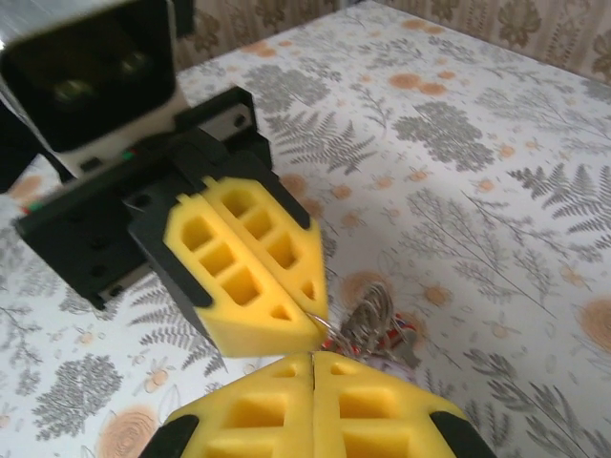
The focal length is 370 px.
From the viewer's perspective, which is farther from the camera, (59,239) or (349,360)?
(59,239)

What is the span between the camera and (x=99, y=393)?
26.9 centimetres

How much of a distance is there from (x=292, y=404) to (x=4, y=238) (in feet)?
1.510

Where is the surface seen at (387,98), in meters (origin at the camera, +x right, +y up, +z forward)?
(0.100, 0.165, 0.473)

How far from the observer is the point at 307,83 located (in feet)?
1.716

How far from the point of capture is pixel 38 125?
0.320 ft

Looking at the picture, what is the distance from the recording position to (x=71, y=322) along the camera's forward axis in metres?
0.313

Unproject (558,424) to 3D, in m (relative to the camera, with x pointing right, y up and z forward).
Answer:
(0.150, -0.117, 0.220)

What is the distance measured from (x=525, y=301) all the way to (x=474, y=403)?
8.9 cm

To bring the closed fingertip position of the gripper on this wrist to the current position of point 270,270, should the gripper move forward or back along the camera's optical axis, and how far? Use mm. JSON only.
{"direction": "forward", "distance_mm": 28}

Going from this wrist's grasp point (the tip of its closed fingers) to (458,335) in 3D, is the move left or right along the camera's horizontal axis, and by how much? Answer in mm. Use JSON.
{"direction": "right", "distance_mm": 105}

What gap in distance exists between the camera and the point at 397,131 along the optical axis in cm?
42.5

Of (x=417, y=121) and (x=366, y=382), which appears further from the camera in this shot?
(x=417, y=121)

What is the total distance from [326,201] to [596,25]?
0.403 meters

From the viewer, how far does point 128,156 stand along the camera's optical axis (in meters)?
0.134

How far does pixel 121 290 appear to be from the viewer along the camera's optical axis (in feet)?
0.536

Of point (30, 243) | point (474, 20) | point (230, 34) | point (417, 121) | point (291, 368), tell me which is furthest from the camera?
point (230, 34)

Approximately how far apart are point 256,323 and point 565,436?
0.711 feet

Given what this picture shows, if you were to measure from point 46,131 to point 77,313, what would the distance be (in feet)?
0.890

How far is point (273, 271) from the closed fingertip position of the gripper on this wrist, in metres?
0.037

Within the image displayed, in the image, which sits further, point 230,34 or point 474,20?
point 230,34

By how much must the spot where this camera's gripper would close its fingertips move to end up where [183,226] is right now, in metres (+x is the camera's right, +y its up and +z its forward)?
(-0.042, 0.036, 0.028)

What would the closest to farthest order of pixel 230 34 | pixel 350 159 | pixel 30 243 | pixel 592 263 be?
pixel 30 243, pixel 592 263, pixel 350 159, pixel 230 34

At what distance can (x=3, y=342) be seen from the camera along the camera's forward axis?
1.015 ft

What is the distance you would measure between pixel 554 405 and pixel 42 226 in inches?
11.10

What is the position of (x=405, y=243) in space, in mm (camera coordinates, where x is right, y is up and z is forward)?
(83, -13, 321)

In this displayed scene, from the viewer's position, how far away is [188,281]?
0.374 feet
